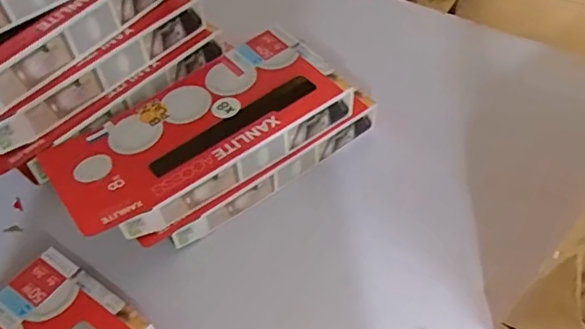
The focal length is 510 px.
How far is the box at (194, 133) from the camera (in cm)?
70.0
